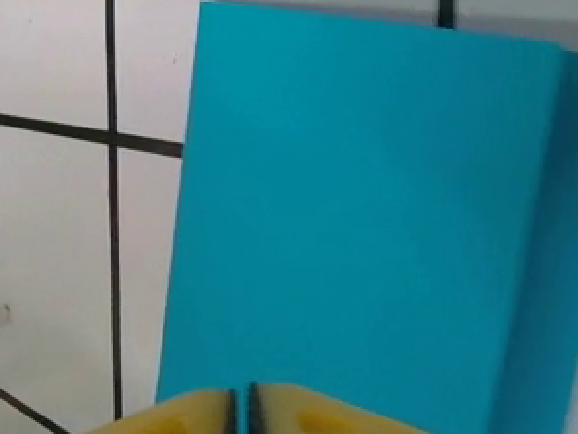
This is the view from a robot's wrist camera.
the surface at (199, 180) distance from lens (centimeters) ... 18.6
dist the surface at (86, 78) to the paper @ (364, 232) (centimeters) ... 10.1
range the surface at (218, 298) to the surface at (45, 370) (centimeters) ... 9.4
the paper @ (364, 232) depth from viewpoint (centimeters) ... 15.6
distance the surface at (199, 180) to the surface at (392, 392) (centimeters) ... 6.7
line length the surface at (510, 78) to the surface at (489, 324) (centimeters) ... 4.3
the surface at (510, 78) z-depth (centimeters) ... 12.8
